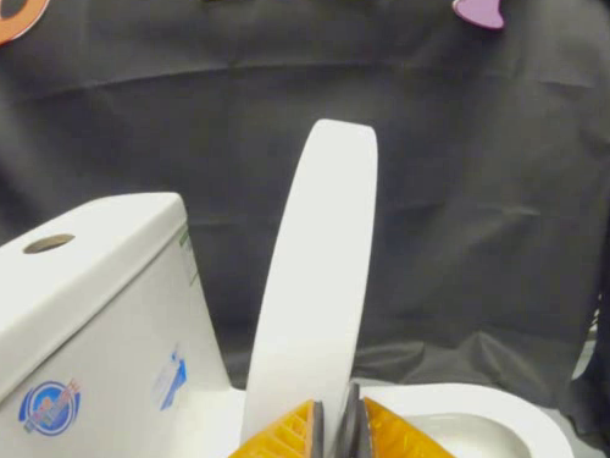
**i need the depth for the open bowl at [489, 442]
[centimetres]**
The photo places the open bowl at [489, 442] at a depth of 45.8 centimeters.

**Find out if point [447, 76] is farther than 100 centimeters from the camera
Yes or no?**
no

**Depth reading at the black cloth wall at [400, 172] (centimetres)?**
The camera is separated from the black cloth wall at [400, 172] by 95.2 centimeters.

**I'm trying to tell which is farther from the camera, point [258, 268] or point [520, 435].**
Comparing point [258, 268] with point [520, 435], the object at greater depth is point [258, 268].

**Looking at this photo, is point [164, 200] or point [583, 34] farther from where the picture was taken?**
In this photo, of point [164, 200] and point [583, 34], the more distant one is point [583, 34].

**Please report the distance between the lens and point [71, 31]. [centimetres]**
Measured from the camera, point [71, 31] is 68.6 centimeters away.

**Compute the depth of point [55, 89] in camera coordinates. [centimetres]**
Point [55, 89] has a depth from the camera of 75.0 centimeters.

